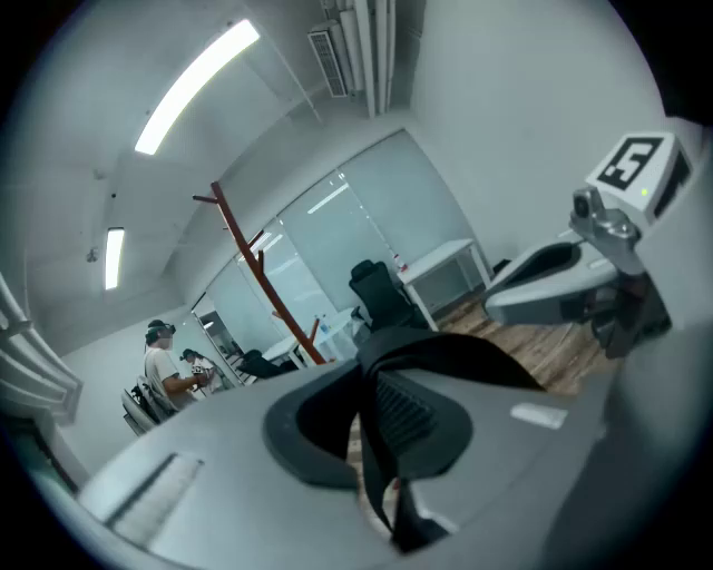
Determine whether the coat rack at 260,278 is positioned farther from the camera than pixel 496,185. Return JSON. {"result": false}
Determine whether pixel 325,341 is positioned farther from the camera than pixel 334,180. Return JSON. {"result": false}
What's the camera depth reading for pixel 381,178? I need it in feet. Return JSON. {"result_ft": 6.6}
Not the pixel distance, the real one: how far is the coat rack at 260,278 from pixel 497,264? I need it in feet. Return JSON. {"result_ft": 9.1}
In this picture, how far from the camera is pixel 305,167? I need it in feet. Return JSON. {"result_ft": 6.8}
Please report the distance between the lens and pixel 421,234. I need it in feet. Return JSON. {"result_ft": 6.9}
